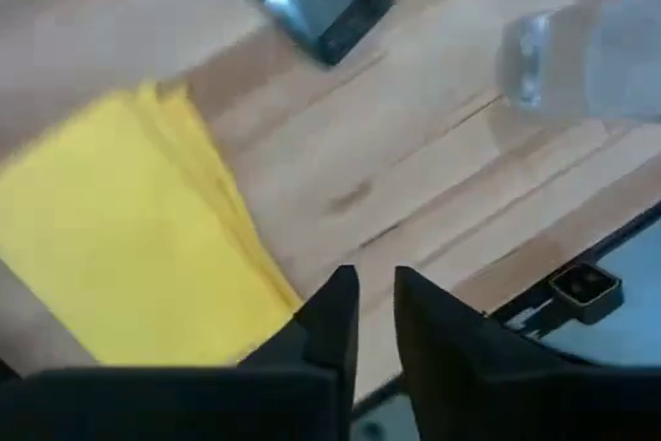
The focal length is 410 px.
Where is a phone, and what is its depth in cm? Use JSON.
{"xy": [326, 14], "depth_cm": 28.2}
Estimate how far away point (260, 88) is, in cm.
28.6
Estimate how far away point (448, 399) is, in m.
0.068
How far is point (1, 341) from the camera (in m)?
0.290
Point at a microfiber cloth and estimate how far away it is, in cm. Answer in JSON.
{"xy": [108, 212], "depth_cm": 28.4}
